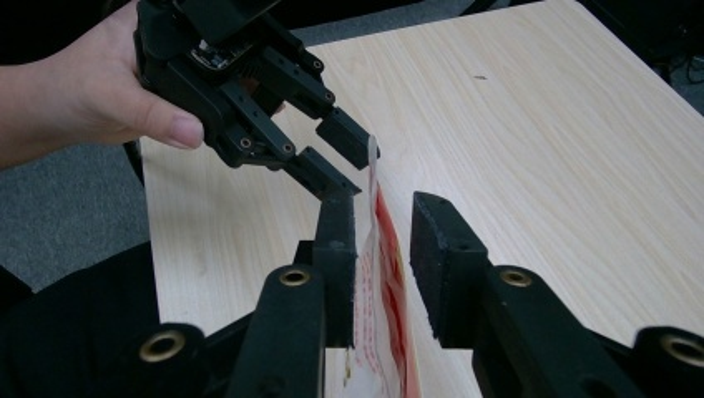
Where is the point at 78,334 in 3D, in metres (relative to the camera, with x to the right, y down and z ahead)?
(-0.251, 0.125, 0.329)

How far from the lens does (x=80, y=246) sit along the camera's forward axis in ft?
3.057

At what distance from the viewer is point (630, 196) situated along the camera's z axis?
1.154ft

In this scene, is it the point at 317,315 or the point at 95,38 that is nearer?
the point at 317,315

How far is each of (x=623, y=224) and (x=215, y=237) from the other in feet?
1.230

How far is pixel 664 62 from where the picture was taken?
1274 millimetres

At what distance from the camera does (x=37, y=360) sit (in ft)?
1.029

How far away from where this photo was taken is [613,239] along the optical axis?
0.329m

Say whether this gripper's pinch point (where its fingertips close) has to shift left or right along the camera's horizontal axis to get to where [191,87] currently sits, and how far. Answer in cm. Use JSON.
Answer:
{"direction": "left", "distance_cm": 8.3}

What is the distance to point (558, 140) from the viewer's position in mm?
382

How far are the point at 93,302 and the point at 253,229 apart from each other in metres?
0.181

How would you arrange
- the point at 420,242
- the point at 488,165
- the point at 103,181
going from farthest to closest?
1. the point at 103,181
2. the point at 488,165
3. the point at 420,242

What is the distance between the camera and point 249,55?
0.198 m

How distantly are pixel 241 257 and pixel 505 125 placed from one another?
302 millimetres

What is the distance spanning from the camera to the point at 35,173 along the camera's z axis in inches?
40.15

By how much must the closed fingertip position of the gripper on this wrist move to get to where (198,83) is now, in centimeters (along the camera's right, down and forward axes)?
(-8.1, -6.1, 5.7)

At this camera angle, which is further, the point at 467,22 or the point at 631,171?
the point at 467,22

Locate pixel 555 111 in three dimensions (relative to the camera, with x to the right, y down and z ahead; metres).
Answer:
(0.228, -0.097, 0.401)

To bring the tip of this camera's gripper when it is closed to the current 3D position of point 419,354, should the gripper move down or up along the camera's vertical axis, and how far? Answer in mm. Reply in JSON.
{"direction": "down", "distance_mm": 113}

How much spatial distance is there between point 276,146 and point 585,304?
0.933 ft

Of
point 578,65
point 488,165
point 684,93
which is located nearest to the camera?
point 488,165

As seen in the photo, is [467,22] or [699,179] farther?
[467,22]

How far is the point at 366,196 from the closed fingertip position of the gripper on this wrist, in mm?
228

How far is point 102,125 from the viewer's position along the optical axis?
19.4cm

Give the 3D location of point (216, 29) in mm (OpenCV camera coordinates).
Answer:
(-61, -76, 162)

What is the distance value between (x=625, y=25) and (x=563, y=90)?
114.7cm

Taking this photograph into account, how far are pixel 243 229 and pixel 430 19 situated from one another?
1377 mm
